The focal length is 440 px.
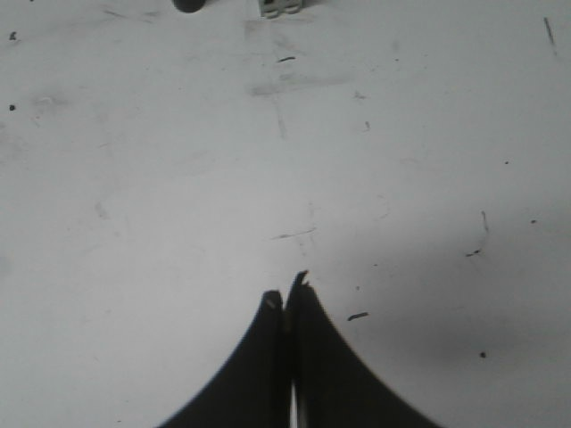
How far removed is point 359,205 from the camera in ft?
1.127

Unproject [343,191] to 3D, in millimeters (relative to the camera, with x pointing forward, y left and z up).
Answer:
(346, -48, 10)

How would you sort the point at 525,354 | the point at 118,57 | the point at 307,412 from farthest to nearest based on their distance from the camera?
1. the point at 118,57
2. the point at 525,354
3. the point at 307,412

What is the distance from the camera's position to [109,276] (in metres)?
0.347

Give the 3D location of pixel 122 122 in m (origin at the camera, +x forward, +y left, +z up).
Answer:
(0.366, 0.132, 0.067)

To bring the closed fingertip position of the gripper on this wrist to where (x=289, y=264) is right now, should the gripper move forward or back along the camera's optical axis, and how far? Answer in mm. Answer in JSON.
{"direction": "forward", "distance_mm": 224}

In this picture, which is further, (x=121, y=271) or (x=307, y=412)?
(x=121, y=271)

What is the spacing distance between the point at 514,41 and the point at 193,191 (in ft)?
0.931

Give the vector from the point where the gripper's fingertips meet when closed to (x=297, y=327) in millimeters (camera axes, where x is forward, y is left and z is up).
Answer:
(-24, 0, 6)

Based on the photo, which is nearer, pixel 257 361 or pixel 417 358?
pixel 257 361

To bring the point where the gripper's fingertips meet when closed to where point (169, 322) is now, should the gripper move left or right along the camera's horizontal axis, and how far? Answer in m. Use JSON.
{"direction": "left", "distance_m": 0.090}

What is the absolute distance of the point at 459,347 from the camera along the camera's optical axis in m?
0.323

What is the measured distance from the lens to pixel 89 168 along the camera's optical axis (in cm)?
36.1

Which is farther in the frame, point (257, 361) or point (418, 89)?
point (418, 89)

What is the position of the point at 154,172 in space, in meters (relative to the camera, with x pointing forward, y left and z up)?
(0.358, 0.104, 0.025)

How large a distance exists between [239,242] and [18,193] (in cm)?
18.6

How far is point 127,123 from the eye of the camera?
1.199ft

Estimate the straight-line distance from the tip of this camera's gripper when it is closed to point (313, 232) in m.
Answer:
0.228

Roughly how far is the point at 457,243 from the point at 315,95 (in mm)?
161

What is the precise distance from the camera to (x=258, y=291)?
1.114 ft

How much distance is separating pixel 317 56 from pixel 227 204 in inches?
5.61

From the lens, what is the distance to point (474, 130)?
346 millimetres

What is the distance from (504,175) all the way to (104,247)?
31.7 centimetres

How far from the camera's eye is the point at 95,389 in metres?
0.335

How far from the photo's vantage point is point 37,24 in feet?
1.257

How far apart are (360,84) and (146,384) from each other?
28.7 centimetres

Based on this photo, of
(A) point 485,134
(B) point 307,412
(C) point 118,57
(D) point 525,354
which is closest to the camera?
(B) point 307,412
